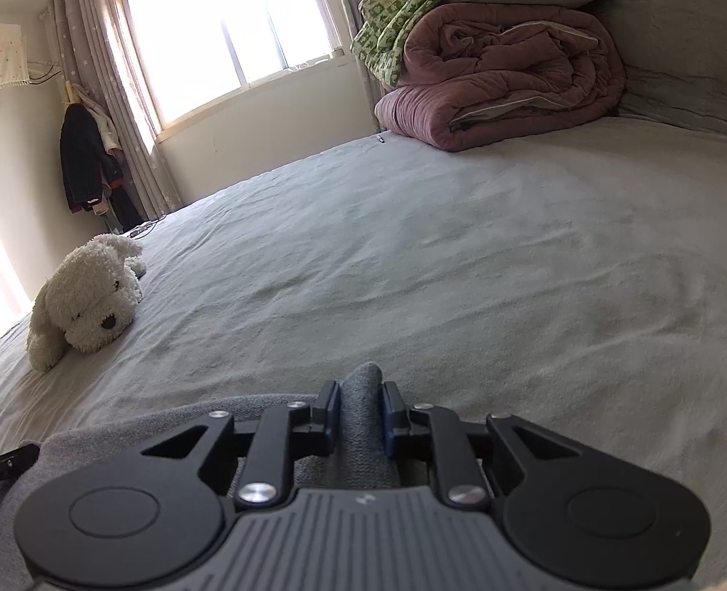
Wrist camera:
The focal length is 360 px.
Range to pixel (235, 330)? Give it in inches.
Estimated at 10.4 inches.
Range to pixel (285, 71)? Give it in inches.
Estimated at 76.1 inches.
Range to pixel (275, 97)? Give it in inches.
Estimated at 76.3 inches.
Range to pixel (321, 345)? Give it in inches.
Estimated at 8.5 inches.
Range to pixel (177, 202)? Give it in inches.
Estimated at 83.6 inches.
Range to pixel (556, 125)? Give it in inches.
Estimated at 22.0 inches.
